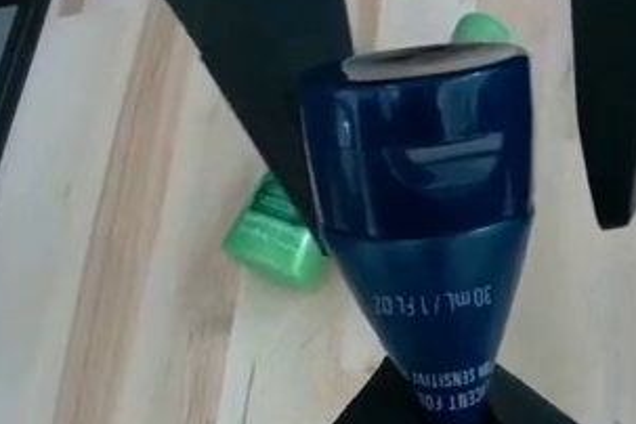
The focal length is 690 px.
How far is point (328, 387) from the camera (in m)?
0.25
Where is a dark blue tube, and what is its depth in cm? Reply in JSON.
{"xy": [418, 112], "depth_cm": 7.0}
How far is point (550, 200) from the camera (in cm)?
25.5
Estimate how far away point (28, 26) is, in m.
0.36
